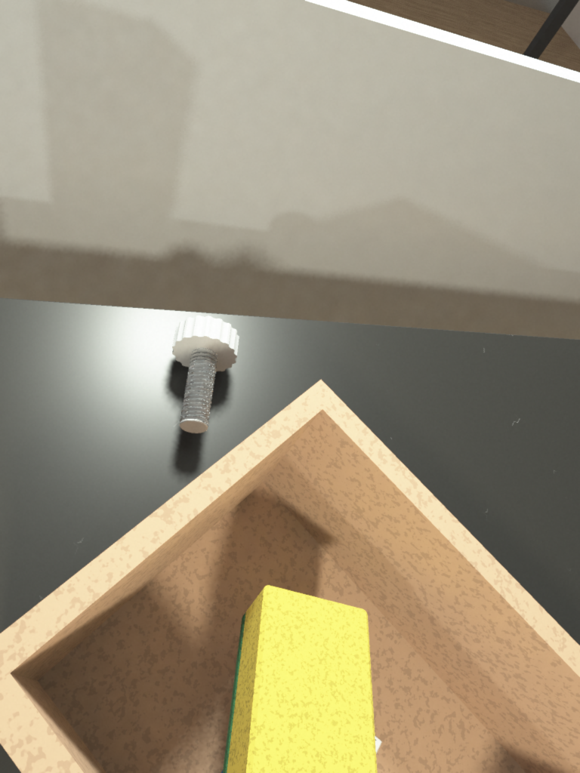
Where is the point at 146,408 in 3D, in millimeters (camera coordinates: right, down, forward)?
(-104, 16, 377)

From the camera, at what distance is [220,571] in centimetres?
33.5

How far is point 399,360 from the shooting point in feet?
1.569

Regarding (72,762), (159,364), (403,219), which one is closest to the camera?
(72,762)

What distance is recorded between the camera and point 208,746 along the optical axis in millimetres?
288

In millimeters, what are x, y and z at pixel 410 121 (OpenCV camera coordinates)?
(120, -264, 521)

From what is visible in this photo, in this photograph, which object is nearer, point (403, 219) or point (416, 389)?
point (416, 389)

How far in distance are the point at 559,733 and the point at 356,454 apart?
19.0 cm

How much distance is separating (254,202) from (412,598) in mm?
441

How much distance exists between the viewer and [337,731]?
0.757ft

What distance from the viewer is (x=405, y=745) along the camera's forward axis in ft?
1.048

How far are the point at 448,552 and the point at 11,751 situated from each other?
0.202 meters

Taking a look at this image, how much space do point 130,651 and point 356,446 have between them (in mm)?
175

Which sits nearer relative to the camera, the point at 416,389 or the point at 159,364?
the point at 159,364

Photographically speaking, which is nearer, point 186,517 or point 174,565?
point 186,517

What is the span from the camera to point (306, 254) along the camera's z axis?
668 millimetres

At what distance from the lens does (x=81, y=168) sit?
1.680 feet

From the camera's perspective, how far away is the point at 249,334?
0.438 meters

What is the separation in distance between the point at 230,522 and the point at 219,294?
1.395 feet

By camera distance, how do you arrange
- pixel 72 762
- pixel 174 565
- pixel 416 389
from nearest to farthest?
pixel 72 762 → pixel 174 565 → pixel 416 389

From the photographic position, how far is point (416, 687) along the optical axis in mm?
338

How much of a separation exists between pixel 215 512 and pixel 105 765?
0.140m

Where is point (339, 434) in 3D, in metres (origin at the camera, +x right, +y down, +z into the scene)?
(0.026, 0.026, 0.280)
